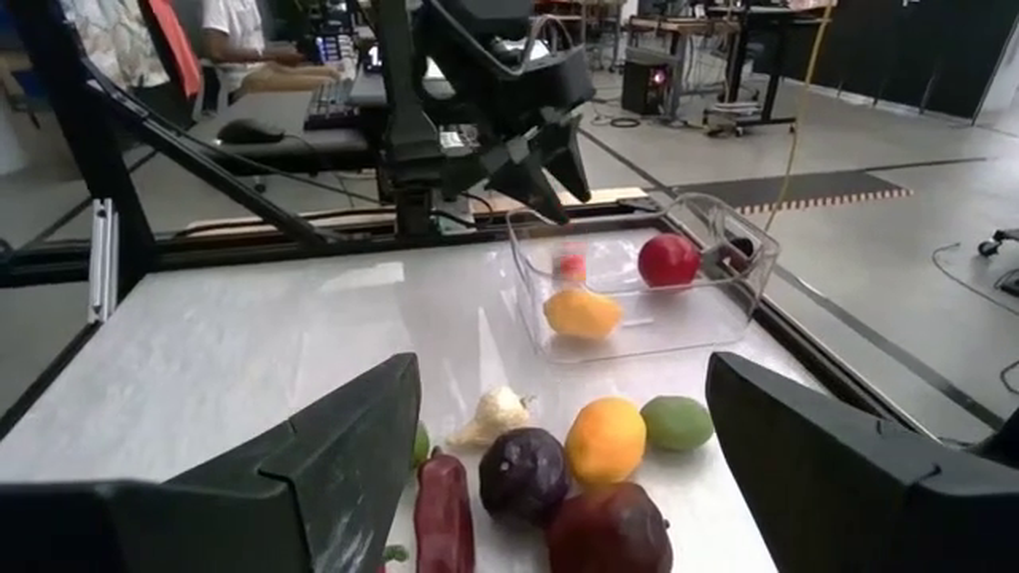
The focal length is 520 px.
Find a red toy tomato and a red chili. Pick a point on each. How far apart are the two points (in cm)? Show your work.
Red toy tomato: at (671, 255), depth ≈ 59.0 cm
Red chili: at (443, 526), depth ≈ 32.5 cm
Gap in the image plane ≈ 29.1 cm
Depth gap = 59.0 - 32.5 = 26.5 cm
Distance = √(gap in the image plane² + depth gap²) = √(29.1² + 26.5²) = 39.4 cm
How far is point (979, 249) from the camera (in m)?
2.489
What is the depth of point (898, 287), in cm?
223.2
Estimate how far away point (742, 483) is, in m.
0.093
